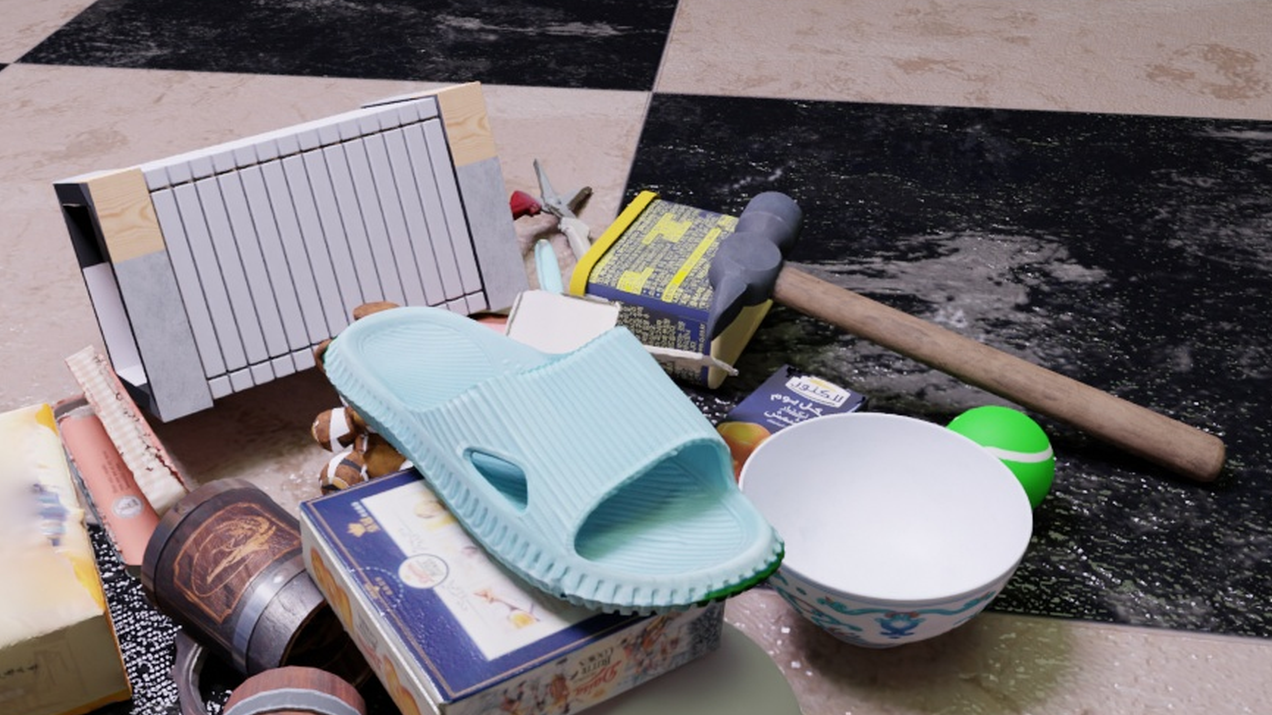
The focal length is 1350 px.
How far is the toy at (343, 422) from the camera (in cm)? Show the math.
Endpoints: (357, 308), (368, 481)
Real size ≈ 10.2 cm
Size in the image = √((368 - 357)² + (481 - 308)²) = 173 px
Depth = focal length · real size / size in the image = 1350 · 10.2 / 173 = 79.6 cm
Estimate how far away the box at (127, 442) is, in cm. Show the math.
Endpoints: (85, 348), (138, 571)
Real size ≈ 13.7 cm
Size in the image = √((138 - 85)² + (571 - 348)²) = 229 px
Depth = focal length · real size / size in the image = 1350 · 13.7 / 229 = 80.8 cm
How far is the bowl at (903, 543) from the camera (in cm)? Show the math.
Endpoints: (744, 491), (1027, 493)
Real size ≈ 14.6 cm
Size in the image = √((1027 - 744)² + (493 - 491)²) = 283 px
Depth = focal length · real size / size in the image = 1350 · 14.6 / 283 = 69.6 cm
